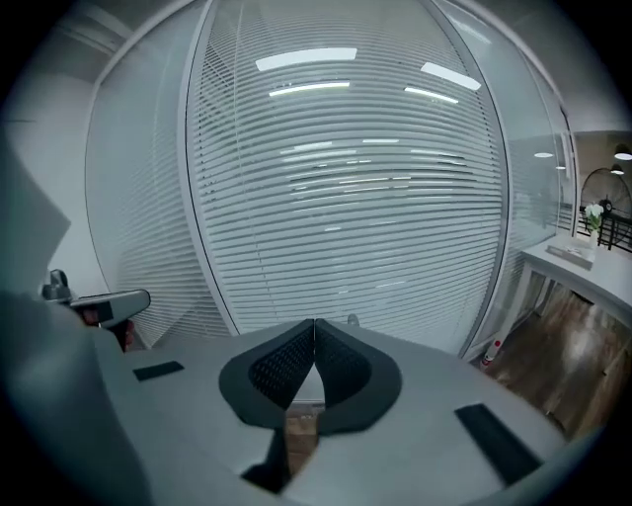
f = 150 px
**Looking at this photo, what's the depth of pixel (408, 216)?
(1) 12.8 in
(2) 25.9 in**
1

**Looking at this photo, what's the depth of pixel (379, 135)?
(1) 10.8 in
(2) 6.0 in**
1

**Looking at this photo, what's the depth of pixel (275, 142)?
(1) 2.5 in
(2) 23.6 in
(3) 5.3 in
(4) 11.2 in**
4

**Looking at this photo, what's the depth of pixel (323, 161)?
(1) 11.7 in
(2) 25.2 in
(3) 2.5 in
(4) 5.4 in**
1

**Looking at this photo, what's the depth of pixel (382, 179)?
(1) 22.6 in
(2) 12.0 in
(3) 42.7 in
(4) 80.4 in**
2

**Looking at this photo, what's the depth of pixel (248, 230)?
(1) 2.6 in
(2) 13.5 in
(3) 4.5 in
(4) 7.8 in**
2

